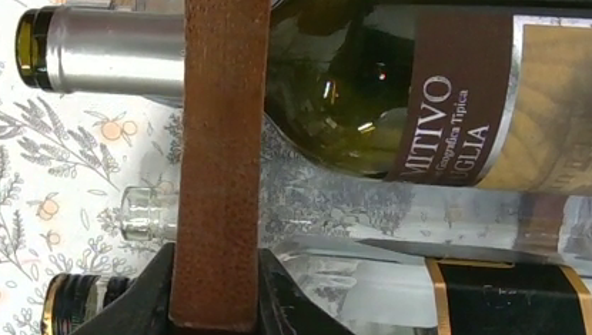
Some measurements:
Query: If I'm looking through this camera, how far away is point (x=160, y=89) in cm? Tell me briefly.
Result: Around 19.9 centimetres.
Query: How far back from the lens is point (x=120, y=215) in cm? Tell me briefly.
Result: Somewhere near 36.2 centimetres.
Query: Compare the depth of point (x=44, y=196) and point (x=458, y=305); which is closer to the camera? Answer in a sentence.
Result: That would be point (x=458, y=305).
